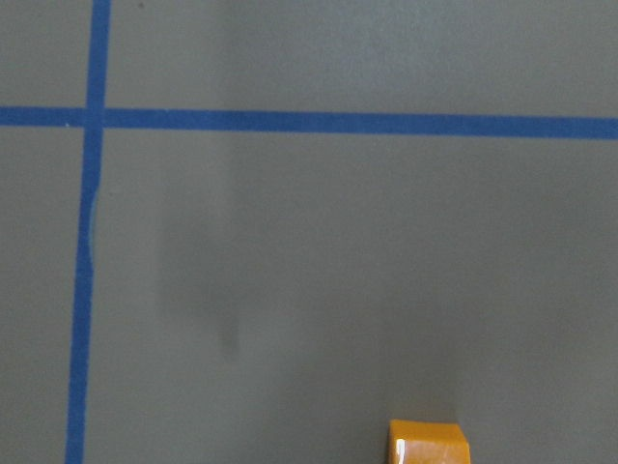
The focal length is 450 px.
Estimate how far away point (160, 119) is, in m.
0.219
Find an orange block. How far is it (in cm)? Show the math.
Position in the image: (415, 442)
Edge pixels: (389, 441), (466, 441)
Apparent size = 466 - 389 = 77 px
True size ≈ 3.3 cm
Depth = focal length × true size / apparent size = 450 × 3.3 / 77 = 19.3 cm
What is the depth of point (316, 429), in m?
0.211
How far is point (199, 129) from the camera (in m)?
0.218
